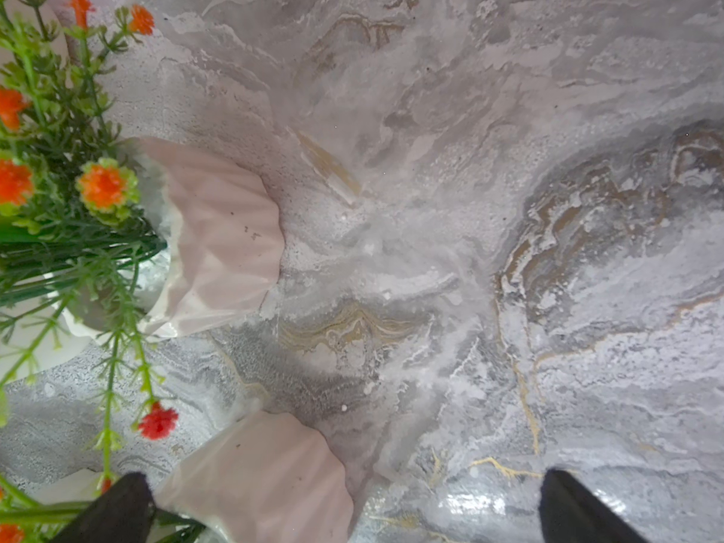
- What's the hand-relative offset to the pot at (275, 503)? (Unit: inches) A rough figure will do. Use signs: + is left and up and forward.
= +1, -3, +2
